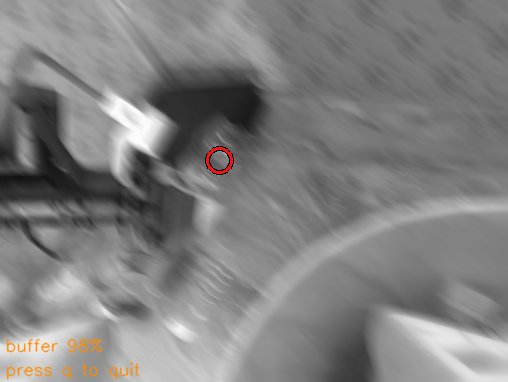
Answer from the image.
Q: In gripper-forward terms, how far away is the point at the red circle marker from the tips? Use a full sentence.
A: Only counting the approach direction, the point at the red circle marker is forward of the fingertip plane by 25.1 cm.
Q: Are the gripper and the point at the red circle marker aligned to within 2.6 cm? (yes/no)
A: no
